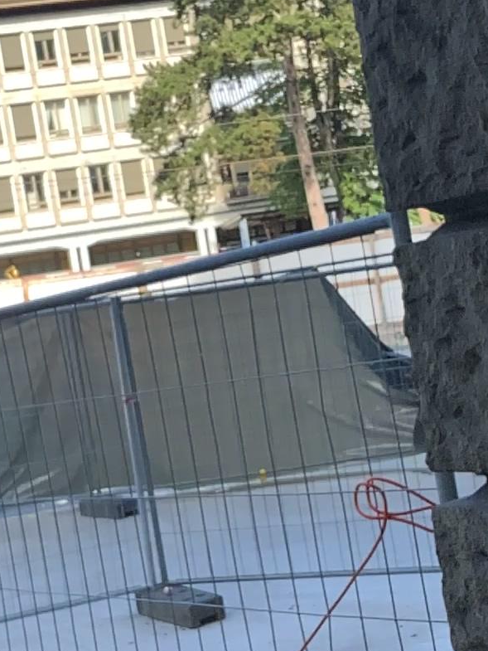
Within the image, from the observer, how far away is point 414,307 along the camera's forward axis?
2548mm

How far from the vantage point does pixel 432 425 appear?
2.52 m

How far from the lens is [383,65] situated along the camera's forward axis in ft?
8.32

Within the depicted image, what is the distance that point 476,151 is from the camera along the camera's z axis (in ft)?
7.70

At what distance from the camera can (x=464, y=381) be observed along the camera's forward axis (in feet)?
8.08

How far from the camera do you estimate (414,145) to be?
97.6 inches
